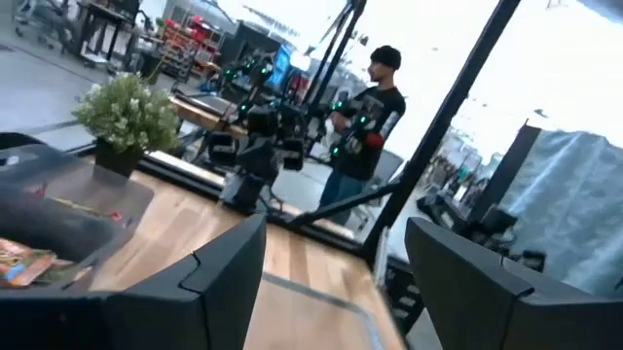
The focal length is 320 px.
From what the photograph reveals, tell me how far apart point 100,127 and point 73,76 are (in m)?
4.085

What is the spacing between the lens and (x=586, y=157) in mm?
1030

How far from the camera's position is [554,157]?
1036 mm

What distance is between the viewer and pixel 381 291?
74.2cm

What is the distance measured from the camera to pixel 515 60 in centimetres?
296.0

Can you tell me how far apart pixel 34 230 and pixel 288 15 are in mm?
3593

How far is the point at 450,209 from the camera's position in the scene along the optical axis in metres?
0.999

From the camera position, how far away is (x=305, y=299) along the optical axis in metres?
0.577

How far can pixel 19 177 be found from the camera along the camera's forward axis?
46.8 centimetres

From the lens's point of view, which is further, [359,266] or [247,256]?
[359,266]

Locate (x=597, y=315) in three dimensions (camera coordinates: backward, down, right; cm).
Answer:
(-4.6, 2.0, 4.2)

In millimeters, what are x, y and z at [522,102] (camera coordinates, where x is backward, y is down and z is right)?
(-3021, -728, 2015)

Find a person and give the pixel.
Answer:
(375, 107)

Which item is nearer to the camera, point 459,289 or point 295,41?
point 459,289

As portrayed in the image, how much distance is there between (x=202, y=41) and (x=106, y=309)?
424.4 centimetres

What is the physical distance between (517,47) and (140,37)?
13.781ft

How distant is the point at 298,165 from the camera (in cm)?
63.5

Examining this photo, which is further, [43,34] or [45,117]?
[43,34]
